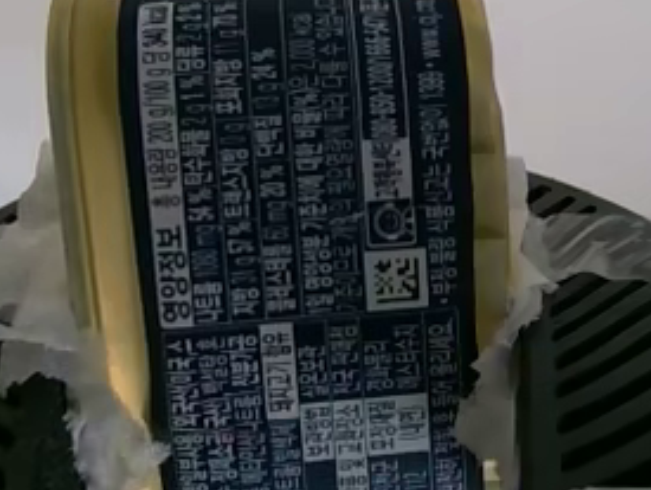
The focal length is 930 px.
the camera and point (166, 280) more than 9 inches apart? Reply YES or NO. NO
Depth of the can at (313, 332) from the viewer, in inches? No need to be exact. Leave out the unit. 4
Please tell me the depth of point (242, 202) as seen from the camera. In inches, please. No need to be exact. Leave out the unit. 4
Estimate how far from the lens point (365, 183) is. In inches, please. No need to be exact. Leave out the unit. 4
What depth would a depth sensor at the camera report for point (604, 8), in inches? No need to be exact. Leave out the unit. 33
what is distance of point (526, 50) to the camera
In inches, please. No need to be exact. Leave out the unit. 36
